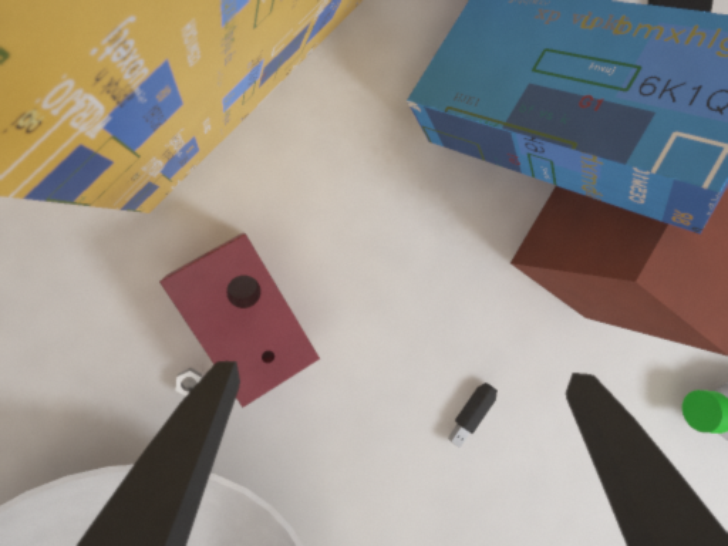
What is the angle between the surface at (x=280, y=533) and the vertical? 33 degrees
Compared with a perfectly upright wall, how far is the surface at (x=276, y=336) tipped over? 90 degrees
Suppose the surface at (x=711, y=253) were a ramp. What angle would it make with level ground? 0 degrees
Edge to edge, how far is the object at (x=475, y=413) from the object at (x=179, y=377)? 0.16m
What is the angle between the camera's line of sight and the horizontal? 73 degrees
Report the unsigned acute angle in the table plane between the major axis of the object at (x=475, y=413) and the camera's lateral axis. 52 degrees
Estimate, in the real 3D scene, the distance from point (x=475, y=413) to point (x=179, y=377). 0.18m
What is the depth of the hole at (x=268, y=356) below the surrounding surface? 0.01m
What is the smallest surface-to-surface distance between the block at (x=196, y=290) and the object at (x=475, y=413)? 0.11m
